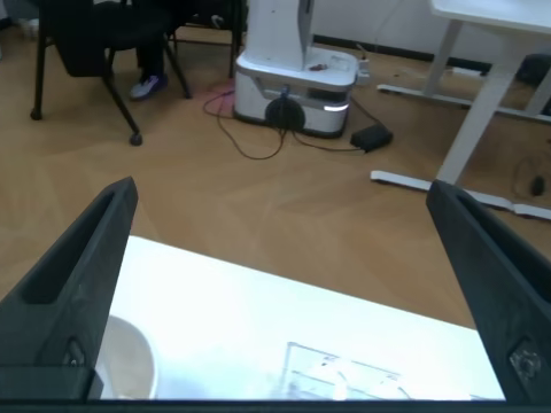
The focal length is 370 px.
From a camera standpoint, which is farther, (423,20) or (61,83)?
(423,20)

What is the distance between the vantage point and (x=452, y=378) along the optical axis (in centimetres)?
29.1

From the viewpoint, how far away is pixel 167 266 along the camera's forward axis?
1.110 ft

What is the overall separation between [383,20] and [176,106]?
1.807 metres

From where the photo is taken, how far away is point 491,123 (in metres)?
2.187

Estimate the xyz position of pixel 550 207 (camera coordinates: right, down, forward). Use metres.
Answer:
(1.193, 0.002, 1.674)

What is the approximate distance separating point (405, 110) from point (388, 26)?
103.5 cm

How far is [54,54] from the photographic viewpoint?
7.449 ft

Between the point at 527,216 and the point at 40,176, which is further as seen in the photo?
the point at 527,216

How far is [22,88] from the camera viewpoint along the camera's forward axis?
1.928m

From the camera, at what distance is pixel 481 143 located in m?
2.012

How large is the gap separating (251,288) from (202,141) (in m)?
1.497

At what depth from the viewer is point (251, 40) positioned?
5.621 feet

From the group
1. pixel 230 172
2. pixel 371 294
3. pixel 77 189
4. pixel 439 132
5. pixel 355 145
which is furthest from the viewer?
pixel 439 132

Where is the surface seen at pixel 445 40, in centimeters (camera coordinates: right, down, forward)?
(94.6, -92.4, 210.8)

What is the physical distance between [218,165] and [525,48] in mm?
1164

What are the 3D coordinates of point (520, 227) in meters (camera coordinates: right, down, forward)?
(0.989, 0.086, 1.551)

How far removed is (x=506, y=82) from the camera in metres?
1.291

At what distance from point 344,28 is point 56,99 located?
212.6cm

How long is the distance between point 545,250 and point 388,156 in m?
0.728

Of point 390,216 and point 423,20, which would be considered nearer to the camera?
point 390,216

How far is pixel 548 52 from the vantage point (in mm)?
2662

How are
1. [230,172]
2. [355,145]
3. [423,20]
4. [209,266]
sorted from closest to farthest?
[209,266] → [230,172] → [355,145] → [423,20]
